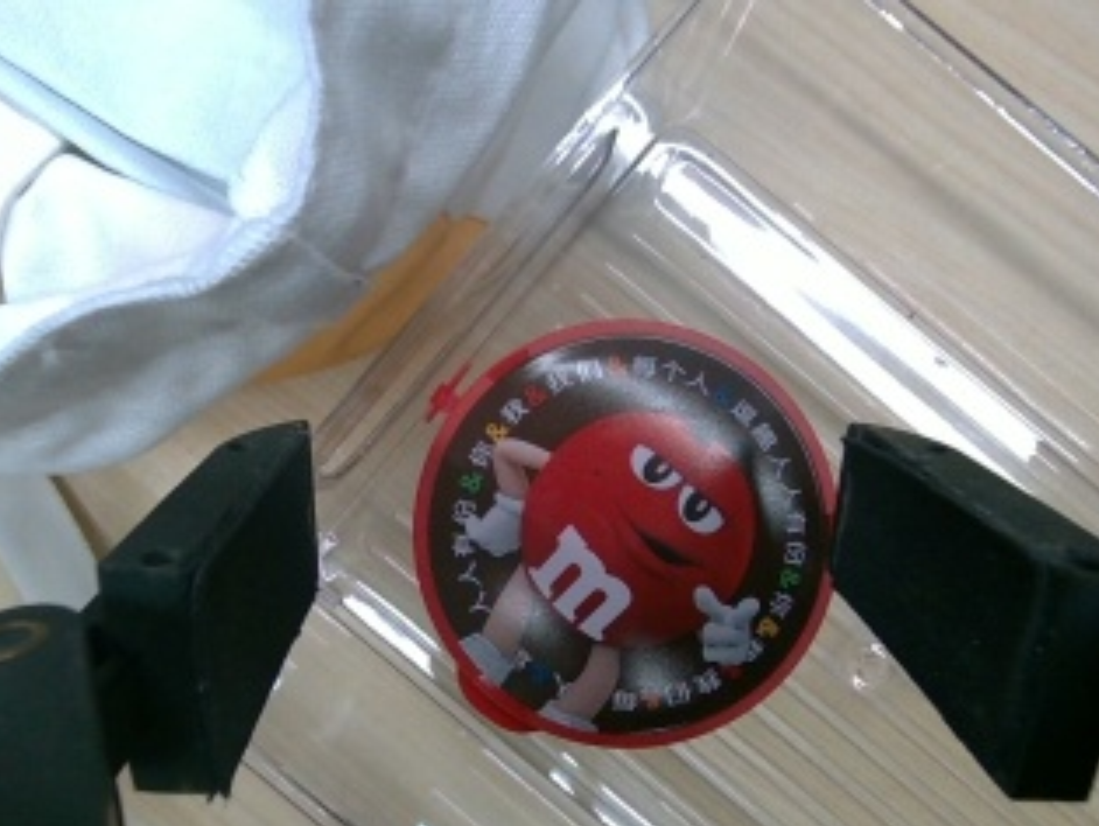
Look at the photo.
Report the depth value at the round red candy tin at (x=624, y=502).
The round red candy tin at (x=624, y=502) lies at roughly 9.5 cm from the camera.

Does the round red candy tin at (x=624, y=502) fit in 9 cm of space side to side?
Yep.

